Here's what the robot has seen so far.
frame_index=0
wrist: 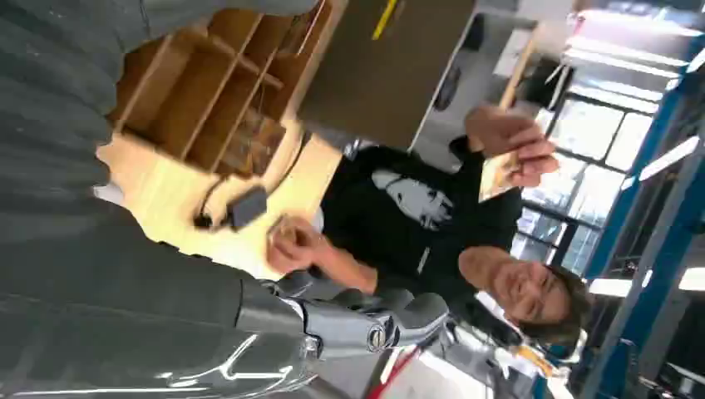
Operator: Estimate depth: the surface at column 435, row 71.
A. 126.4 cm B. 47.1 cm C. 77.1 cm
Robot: B. 47.1 cm
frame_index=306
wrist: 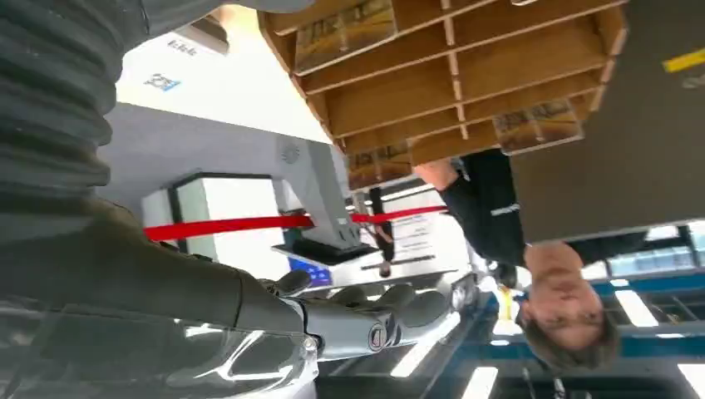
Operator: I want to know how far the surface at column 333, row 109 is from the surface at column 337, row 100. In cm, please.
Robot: 0.9 cm
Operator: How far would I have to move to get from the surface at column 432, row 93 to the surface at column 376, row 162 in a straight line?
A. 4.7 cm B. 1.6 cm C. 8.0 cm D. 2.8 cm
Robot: C. 8.0 cm
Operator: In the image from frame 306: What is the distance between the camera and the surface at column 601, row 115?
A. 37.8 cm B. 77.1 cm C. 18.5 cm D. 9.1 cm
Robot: A. 37.8 cm
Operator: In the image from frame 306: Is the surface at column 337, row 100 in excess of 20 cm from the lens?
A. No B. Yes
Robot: B. Yes
